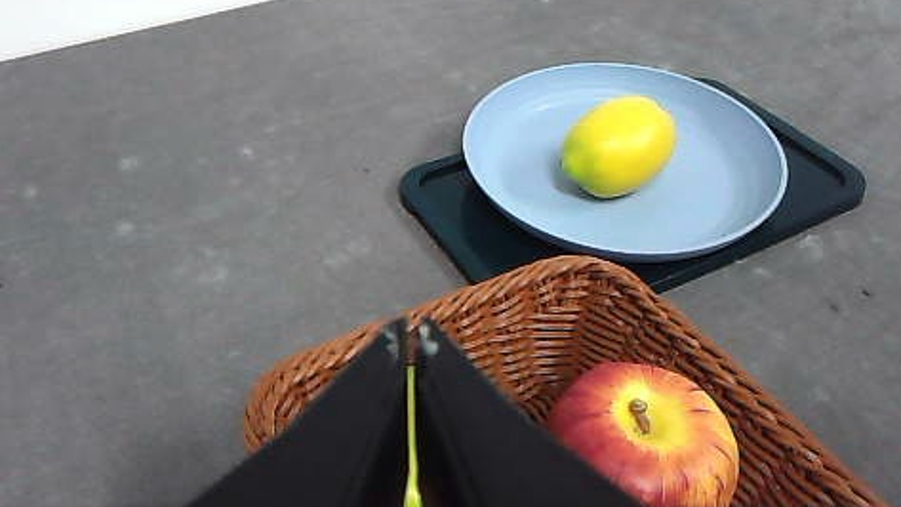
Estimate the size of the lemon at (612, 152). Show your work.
True span ≈ 6.9 cm
Endpoints: (579, 186), (659, 105)
Span in pixels = √((659 − 579)² + (186 − 105)²) = 114 px
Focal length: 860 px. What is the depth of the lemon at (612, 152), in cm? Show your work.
Distance = focal length × true span ÷ span in pixels = 860 × 6.9 ÷ 114 = 52.1 cm
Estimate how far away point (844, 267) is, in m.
0.503
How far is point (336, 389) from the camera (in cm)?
10.6
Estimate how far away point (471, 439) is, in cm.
9.2
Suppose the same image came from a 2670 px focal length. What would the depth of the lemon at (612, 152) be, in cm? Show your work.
Distance = focal length × true span ÷ span in pixels = 2670 × 6.9 ÷ 114 = 161.6 cm
